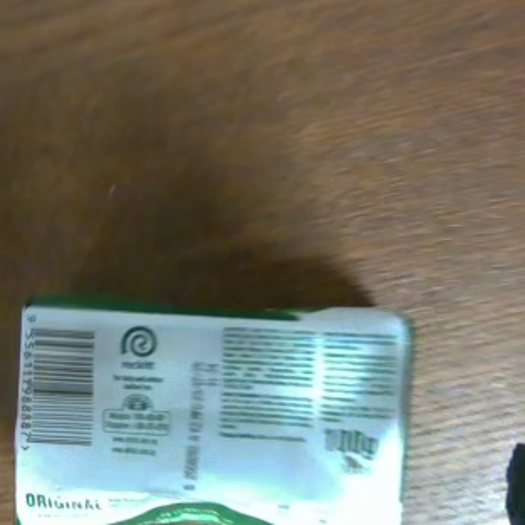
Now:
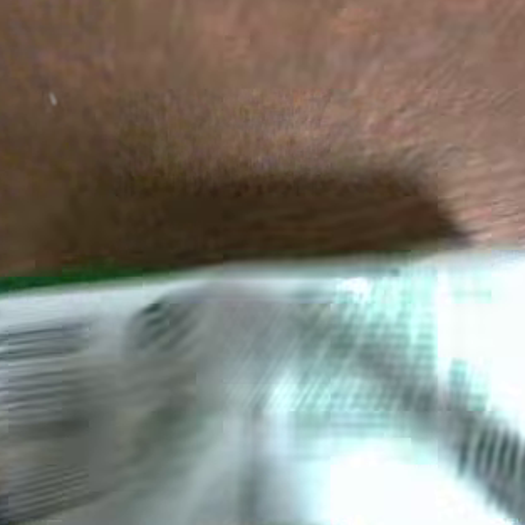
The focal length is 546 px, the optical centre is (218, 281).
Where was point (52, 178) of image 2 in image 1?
[115, 239]
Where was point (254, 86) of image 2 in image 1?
[248, 179]
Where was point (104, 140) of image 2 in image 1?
[149, 214]
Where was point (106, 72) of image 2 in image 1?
[151, 171]
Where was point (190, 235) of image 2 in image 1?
[204, 277]
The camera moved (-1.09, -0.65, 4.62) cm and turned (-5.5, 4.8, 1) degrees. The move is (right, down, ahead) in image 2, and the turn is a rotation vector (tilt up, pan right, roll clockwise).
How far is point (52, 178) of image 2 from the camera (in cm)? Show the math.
Same point in image 1: (115, 239)
Lens distortion: small
With the camera's turn undone = (115, 239) rotated by (5.5, -4.8, -1) degrees = (64, 187)
Disparity in x = 64 - 52 = 12 px
Pixels from centre = 64 - 218 = -154 px
Depth = (focal length × move right - pixels from centre × move ahead) / disparity = (546 × (-1.09) - (-154) × 4.62) / 12 = (-595.14 - (-711.48)) / 12 = 116.34 / 12 = 9.7 cm
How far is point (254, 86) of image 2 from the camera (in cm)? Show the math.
Same point in image 1: (248, 179)
Lens distortion: small
With the camera's turn undone = (248, 179) rotated by (5.5, -4.8, -1) degrees = (200, 124)
Disparity in x = 200 - 254 = -54 px
Pixels from centre = 200 - 218 = -18 px
Depth = (focal length × move right - pixels from centre × move ahead) / disparity = (546 × (-1.09) - (-18) × 4.62) / (-54) = (-595.14 - (-83.16)) / (-54) = -511.98 / (-54) = 9.5 cm
